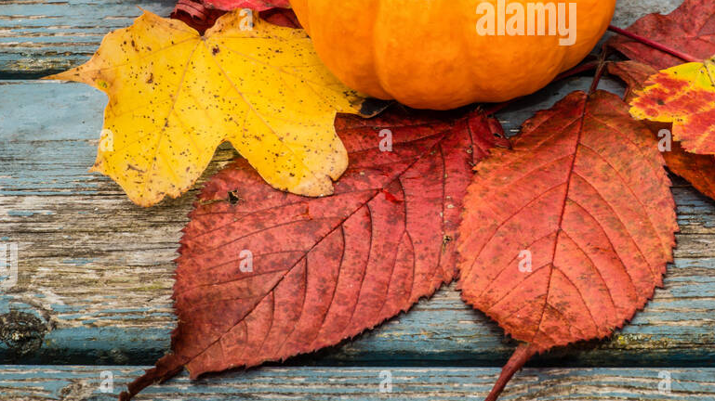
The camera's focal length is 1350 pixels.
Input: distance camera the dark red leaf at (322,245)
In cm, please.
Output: Approximately 31.5 cm.
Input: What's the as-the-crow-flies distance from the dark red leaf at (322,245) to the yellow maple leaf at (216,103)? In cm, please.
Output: Around 5.1 cm.
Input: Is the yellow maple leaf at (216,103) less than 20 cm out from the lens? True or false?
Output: false
